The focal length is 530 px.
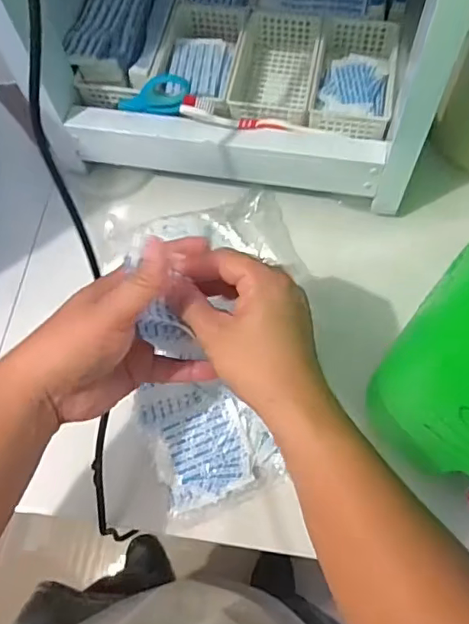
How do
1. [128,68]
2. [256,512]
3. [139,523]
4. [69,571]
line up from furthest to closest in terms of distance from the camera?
1. [69,571]
2. [139,523]
3. [128,68]
4. [256,512]

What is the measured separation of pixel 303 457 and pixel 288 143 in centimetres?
29.9

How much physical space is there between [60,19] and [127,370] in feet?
1.14

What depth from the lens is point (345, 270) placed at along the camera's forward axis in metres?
0.53

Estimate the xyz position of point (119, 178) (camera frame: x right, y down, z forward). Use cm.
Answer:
(-12.5, -14.5, 58.1)

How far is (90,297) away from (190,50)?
12.74 inches

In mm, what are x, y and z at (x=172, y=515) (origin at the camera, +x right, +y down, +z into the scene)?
(-53, 173, 446)

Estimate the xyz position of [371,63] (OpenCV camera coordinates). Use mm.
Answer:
(132, -240, 514)

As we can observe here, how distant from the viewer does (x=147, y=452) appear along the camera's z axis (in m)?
0.46

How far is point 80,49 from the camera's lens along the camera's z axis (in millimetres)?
508

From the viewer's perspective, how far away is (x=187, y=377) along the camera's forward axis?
397 mm

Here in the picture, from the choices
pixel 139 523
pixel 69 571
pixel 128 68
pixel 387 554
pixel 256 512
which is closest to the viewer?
pixel 387 554

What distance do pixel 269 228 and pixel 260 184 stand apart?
0.05 meters

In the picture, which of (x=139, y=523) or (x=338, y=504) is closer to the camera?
(x=338, y=504)

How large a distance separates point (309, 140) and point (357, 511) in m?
0.33

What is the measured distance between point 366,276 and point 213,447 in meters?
0.22

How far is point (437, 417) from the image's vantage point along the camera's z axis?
325 millimetres

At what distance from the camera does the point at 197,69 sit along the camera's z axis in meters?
0.53

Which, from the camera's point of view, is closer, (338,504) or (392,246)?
(338,504)

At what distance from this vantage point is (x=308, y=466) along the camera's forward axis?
0.33 metres

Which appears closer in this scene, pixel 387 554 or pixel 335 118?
pixel 387 554

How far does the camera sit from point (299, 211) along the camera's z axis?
22.50 inches

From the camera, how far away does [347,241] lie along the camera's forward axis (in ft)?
1.80
